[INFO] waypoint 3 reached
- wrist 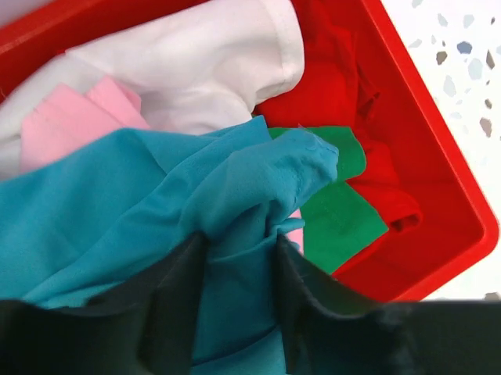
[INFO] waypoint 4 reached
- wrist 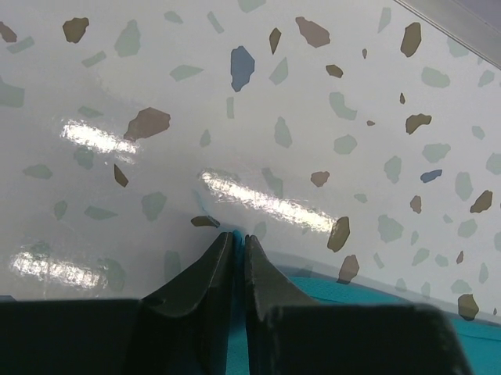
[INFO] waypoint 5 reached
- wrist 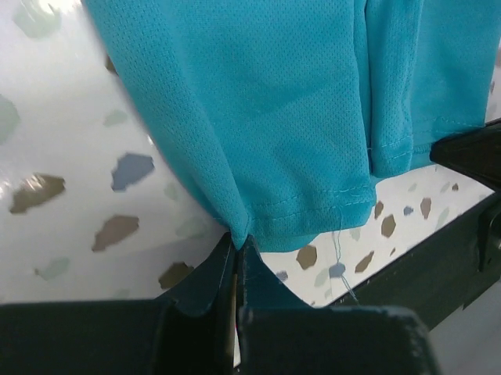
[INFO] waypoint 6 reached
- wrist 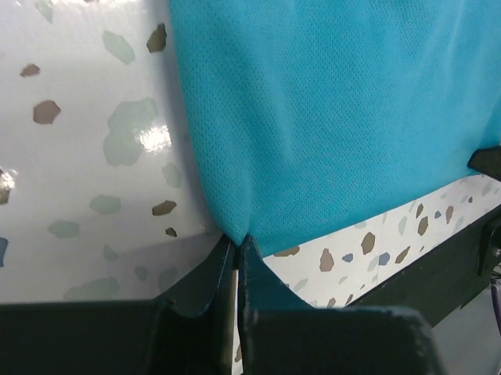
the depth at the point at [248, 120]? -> 128 millimetres
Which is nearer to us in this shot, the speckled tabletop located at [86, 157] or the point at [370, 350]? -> the point at [370, 350]
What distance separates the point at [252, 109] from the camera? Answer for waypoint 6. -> 126 millimetres
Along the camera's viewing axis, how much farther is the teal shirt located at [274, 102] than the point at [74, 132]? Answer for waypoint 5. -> 29 millimetres
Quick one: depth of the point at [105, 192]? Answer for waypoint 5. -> 116 millimetres
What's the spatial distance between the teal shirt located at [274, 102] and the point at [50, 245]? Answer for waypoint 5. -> 106 millimetres
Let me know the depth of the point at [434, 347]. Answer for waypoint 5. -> 314 millimetres
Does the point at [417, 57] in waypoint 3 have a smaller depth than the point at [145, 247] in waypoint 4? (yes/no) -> no
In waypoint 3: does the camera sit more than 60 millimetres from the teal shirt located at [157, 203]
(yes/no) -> yes
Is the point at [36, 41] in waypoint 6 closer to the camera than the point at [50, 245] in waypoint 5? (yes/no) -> yes
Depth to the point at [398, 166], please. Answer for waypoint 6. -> 190 millimetres
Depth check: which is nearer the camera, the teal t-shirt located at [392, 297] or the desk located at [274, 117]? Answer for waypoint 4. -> the desk
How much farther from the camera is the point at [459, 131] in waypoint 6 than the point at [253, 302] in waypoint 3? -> 84 millimetres
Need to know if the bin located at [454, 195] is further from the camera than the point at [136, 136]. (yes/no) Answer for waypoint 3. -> yes
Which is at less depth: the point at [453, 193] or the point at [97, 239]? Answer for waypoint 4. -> the point at [97, 239]
